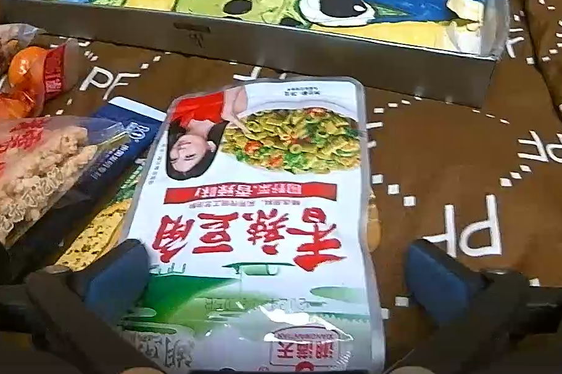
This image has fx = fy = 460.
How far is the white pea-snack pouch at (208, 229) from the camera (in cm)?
17.0
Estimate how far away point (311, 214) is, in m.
0.165
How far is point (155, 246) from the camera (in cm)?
16.0
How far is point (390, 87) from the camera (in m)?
0.237
